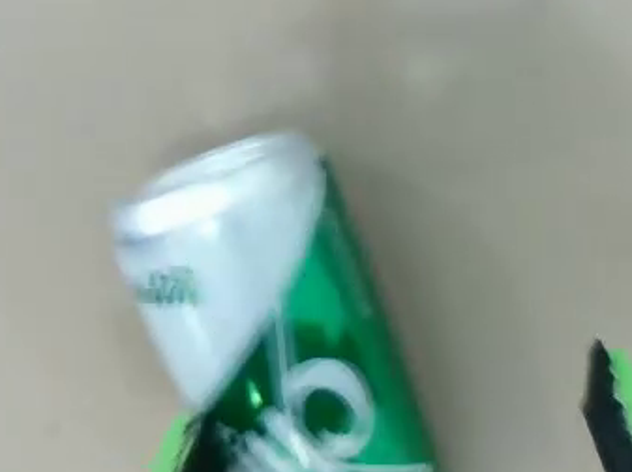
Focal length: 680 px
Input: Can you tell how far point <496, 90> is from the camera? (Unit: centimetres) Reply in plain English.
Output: The estimated depth of point <496, 90> from the camera is 15.8 cm.
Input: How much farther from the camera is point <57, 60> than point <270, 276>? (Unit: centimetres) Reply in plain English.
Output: From the camera, point <57, 60> is more distant than point <270, 276> by 4.1 cm.
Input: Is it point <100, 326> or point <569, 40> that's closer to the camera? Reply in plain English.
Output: Of point <100, 326> and point <569, 40>, the shallower in depth is point <569, 40>.
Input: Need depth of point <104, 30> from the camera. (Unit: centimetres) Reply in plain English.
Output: Point <104, 30> has a depth from the camera of 16.5 cm.
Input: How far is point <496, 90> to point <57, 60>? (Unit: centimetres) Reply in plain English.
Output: The actual distance between point <496, 90> and point <57, 60> is close to 11.4 cm.
